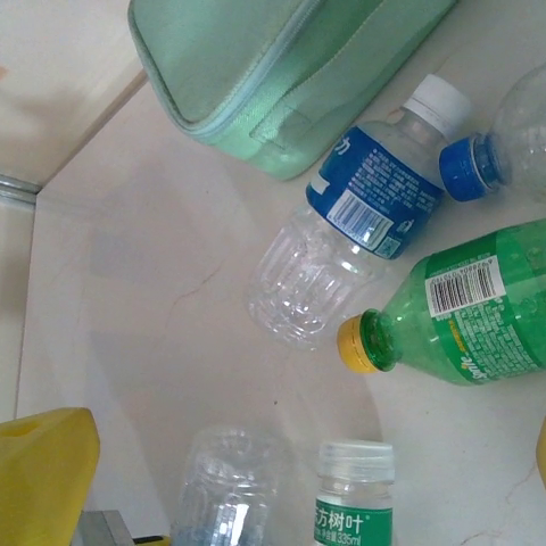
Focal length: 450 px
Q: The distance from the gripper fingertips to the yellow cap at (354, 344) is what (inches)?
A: Approx. 5in
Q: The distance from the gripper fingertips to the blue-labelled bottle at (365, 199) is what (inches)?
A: Approx. 6in
